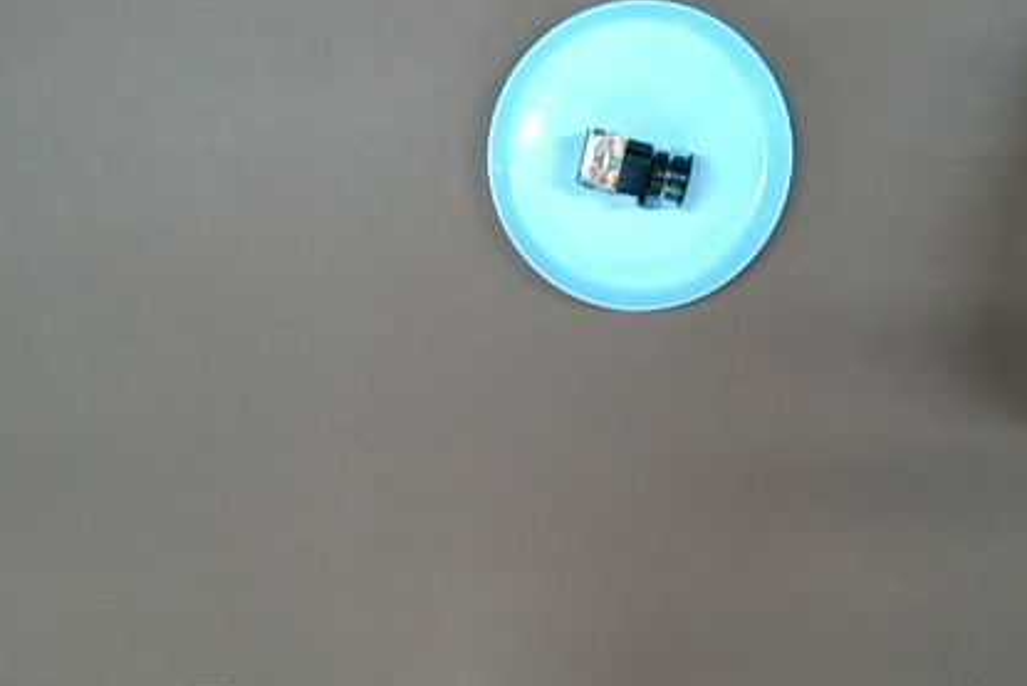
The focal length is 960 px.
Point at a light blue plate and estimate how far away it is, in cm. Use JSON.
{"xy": [550, 238], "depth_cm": 60.7}
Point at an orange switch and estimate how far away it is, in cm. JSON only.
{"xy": [637, 164], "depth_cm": 57.4}
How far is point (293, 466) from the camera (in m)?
0.652
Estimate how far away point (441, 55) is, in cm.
59.5
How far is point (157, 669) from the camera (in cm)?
68.7
